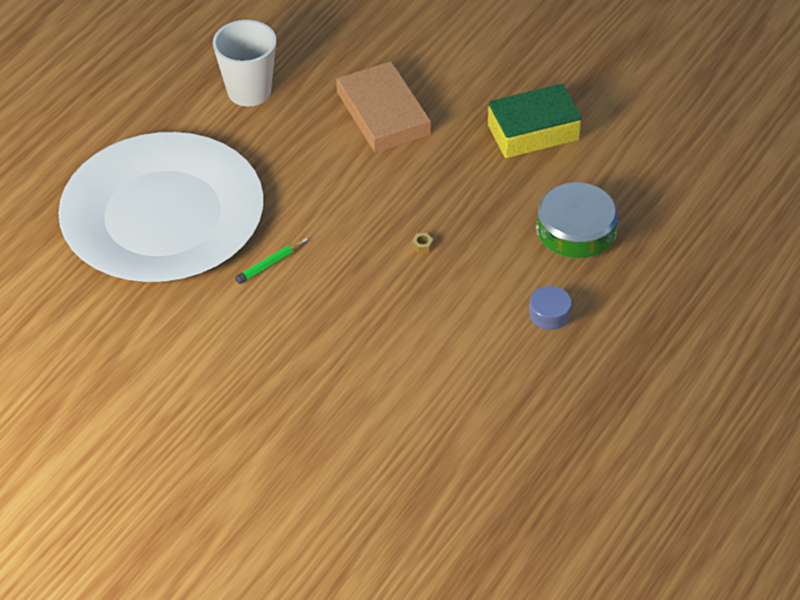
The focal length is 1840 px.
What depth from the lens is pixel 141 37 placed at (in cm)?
217.0

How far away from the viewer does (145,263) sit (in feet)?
6.328

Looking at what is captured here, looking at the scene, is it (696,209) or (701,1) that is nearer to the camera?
(696,209)

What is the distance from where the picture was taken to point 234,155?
2.020m

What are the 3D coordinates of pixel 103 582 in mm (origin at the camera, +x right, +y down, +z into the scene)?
(-272, 259, 1692)

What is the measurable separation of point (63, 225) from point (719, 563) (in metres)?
0.770

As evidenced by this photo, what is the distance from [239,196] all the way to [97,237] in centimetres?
15.8

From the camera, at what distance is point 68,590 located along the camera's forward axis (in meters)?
1.687

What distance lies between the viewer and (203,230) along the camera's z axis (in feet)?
6.450

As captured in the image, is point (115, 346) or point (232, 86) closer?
point (115, 346)

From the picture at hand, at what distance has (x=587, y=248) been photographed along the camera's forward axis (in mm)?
1923

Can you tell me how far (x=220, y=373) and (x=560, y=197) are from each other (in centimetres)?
40.7

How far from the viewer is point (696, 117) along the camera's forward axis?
2074 mm

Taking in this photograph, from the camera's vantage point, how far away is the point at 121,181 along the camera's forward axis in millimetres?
2012

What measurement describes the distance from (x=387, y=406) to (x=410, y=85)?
0.459 metres

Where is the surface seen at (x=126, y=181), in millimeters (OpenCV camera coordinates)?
(-299, -129, 2013)
